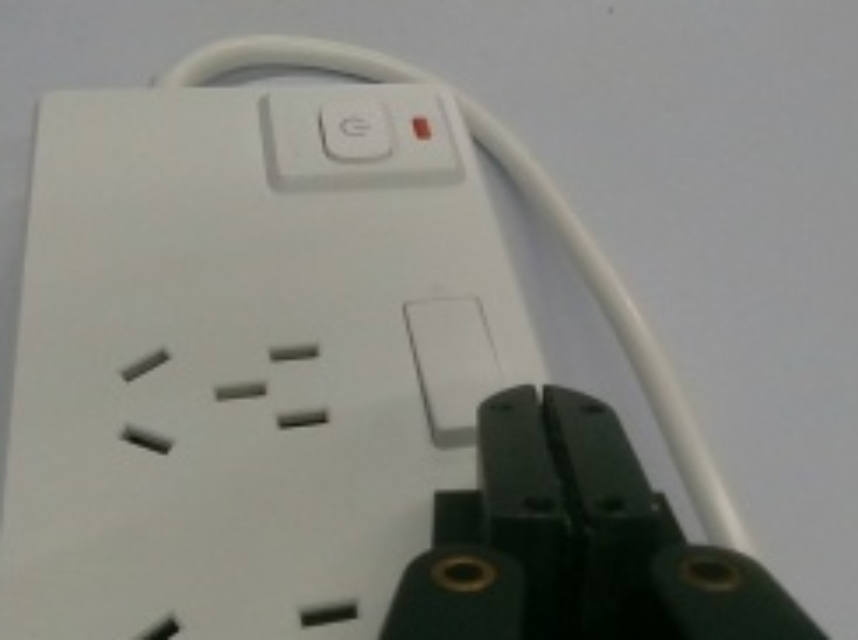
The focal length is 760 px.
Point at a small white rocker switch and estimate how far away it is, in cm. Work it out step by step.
Pixel: (453, 361)
Endpoints: (422, 378), (497, 361)
Size in pixels = √((497 − 422)² + (378 − 361)²) = 77 px
Physical size ≈ 1.3 cm
Depth = focal length × physical size ÷ size in pixels = 760 × 1.3 ÷ 77 = 12.8 cm
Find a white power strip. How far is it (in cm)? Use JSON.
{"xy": [246, 424], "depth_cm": 11.7}
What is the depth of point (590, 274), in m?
0.158
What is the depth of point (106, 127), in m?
0.146
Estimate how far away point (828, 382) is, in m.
0.172
